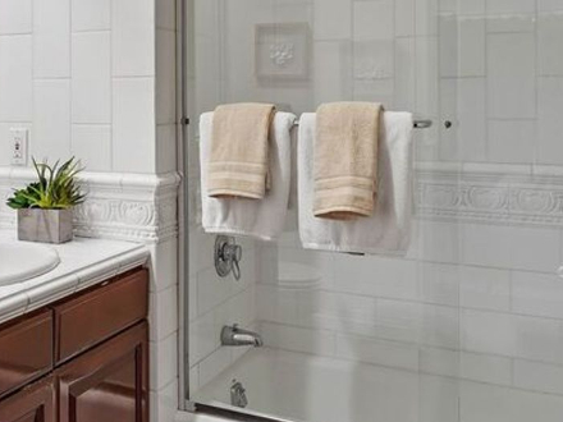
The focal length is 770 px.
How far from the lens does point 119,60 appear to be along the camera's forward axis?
6.76 ft

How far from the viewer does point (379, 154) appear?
198cm

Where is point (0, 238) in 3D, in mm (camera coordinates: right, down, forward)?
(-794, 84, 2096)

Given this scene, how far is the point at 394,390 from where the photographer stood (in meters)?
2.26

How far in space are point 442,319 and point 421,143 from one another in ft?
1.63

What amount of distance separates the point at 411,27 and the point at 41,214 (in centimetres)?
111

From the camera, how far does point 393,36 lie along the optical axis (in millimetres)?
2070

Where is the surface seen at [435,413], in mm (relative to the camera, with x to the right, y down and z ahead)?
(371, 506, 2195)

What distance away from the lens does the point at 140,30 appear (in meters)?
2.03

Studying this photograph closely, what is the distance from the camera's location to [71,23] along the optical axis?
2087 mm

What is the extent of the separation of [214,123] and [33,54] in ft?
1.93

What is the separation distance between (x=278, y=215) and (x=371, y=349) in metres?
0.49

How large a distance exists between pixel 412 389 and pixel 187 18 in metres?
1.18

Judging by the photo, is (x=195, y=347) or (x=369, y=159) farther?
(x=195, y=347)

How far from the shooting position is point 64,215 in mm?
2052

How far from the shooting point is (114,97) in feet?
6.82

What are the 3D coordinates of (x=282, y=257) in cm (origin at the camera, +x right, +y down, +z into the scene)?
(-1, 12, 224)

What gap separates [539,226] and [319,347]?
2.26ft

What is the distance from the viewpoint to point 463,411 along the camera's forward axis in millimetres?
2193
